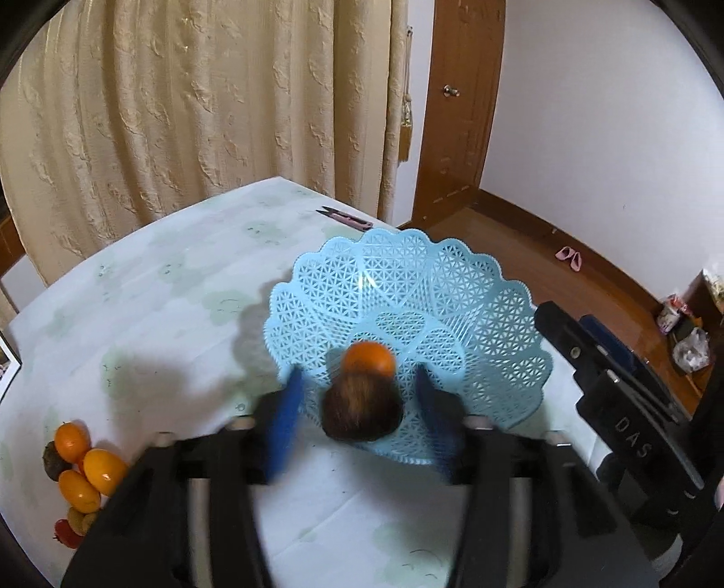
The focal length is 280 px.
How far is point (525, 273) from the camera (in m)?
1.64
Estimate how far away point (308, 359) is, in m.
0.20
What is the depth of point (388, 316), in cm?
25.9
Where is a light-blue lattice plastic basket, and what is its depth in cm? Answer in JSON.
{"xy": [453, 290], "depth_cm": 26.4}
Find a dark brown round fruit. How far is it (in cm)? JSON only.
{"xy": [362, 414], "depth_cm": 14.4}
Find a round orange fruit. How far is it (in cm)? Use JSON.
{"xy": [368, 358], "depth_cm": 18.4}
